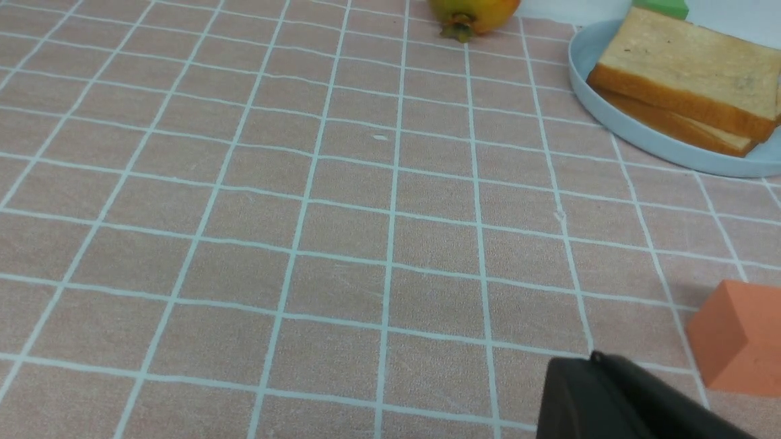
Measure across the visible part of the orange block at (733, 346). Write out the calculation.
Physical size ≈ 5.0 cm
Edges: (733, 280), (733, 392)
Size in the image = 392 - 280 = 112 px
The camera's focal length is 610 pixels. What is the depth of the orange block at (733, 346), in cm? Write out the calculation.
Distance = focal length × physical size / size in the image = 610 × 5.0 / 112 = 27.2 cm
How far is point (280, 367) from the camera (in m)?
0.26
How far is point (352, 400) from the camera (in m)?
0.25
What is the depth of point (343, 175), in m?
0.37
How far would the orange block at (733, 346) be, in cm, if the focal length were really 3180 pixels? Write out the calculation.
Distance = focal length × physical size / size in the image = 3180 × 5.0 / 112 = 142.0 cm
